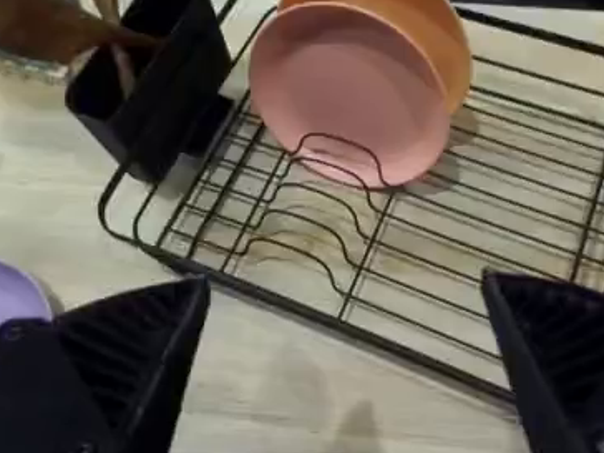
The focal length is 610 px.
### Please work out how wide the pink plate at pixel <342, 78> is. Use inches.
6.8in.

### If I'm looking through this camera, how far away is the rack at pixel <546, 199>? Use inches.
21.5in.

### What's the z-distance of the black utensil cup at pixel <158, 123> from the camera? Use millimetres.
498mm.

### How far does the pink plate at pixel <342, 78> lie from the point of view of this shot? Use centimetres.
50.1cm.

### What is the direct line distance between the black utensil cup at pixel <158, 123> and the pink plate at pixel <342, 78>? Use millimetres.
156mm.

